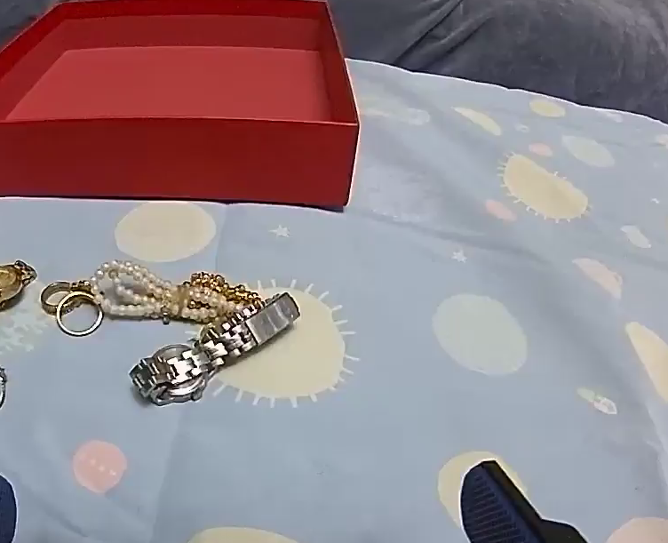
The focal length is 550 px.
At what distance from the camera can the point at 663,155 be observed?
0.440m

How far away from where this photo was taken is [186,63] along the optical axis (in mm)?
417

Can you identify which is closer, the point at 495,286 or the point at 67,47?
the point at 495,286

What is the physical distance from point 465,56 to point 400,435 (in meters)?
0.821

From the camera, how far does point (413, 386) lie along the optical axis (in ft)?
0.710

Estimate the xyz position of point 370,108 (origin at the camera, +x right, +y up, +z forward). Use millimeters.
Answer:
(29, 117, 383)

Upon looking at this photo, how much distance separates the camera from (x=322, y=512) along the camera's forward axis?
17.0 cm

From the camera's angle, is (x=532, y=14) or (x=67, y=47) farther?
(x=532, y=14)

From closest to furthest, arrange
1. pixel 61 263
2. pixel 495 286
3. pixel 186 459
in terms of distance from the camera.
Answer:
pixel 186 459 → pixel 61 263 → pixel 495 286

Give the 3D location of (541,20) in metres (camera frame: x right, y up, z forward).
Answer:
(0.385, 0.442, 0.856)

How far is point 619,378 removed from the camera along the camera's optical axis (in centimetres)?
23.3

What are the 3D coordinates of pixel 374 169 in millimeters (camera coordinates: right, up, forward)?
(25, 62, 328)

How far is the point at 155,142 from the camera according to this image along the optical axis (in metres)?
0.257

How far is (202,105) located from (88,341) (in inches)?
8.55

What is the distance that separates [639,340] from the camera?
0.839ft

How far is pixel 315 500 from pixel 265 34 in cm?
39.7

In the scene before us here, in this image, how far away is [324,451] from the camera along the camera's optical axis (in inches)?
7.43

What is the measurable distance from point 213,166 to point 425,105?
20.3 cm

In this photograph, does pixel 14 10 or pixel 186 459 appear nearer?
pixel 186 459

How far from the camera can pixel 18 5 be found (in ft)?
2.472

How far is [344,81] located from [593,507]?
10.09 inches

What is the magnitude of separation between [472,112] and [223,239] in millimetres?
258

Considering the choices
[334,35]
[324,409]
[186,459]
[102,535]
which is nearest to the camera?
[102,535]
